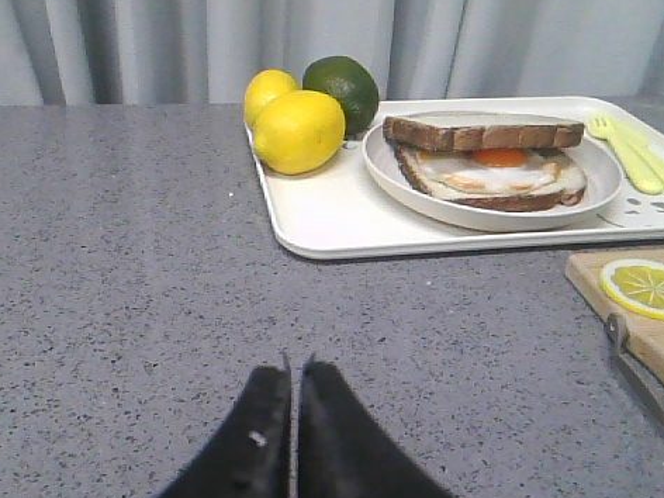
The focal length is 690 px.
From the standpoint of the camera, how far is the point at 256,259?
1.499ft

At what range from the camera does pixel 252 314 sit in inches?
15.96

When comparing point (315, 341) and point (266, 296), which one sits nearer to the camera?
point (315, 341)

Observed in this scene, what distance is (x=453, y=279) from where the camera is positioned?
45.4 cm

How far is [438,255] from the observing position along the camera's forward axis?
18.80 inches

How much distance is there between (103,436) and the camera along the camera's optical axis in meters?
0.32

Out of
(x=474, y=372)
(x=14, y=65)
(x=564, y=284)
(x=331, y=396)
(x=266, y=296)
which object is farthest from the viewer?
(x=14, y=65)

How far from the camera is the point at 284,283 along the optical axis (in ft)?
1.43

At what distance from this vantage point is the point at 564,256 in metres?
0.49

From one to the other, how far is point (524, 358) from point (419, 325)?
0.06 m

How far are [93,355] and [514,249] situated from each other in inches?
11.42

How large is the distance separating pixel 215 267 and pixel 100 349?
9.9 centimetres

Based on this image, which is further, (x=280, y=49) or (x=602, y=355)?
(x=280, y=49)

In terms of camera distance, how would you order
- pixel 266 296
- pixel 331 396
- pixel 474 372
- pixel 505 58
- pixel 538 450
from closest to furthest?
1. pixel 331 396
2. pixel 538 450
3. pixel 474 372
4. pixel 266 296
5. pixel 505 58

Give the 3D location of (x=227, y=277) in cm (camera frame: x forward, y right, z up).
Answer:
(43.6, -6.7, -1.8)

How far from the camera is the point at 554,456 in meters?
0.33

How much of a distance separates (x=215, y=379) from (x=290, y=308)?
0.07 meters

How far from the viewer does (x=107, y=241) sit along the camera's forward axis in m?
0.46

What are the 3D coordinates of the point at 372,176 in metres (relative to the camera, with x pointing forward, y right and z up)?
(0.571, 0.033, 0.060)

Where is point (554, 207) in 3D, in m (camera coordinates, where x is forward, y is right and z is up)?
(0.530, 0.167, 0.031)

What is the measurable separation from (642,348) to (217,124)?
418mm

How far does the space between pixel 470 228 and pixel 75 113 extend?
1.293 ft
